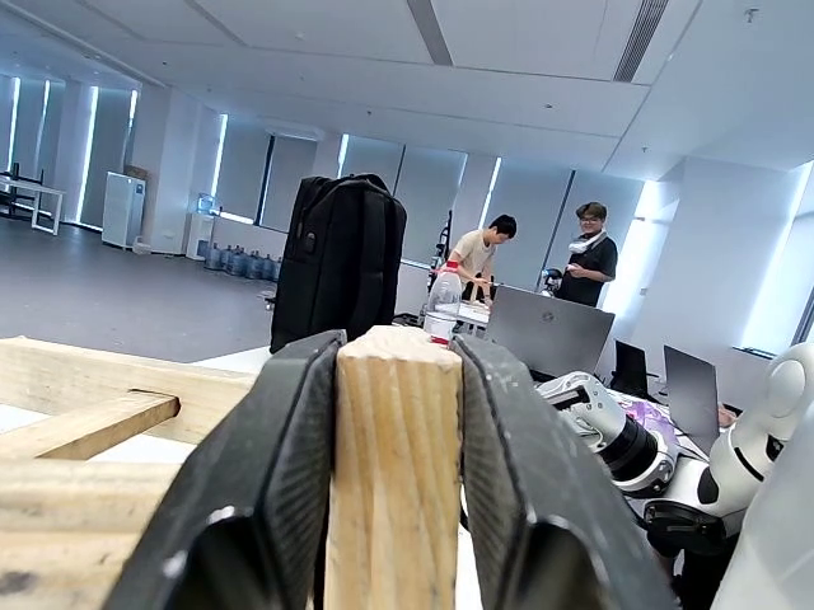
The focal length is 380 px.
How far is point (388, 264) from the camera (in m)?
0.851
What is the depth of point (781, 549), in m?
0.278
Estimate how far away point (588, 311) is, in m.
1.085
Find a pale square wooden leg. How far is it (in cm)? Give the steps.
Location: (396, 470)
Endpoints: (333, 466), (458, 472)
Size in pixels = √((458 - 333)² + (472 - 466)²) = 125 px
Actual size ≈ 2.7 cm
Distance from the camera = focal length × actual size / size in pixels = 380 × 2.7 / 125 = 8.2 cm
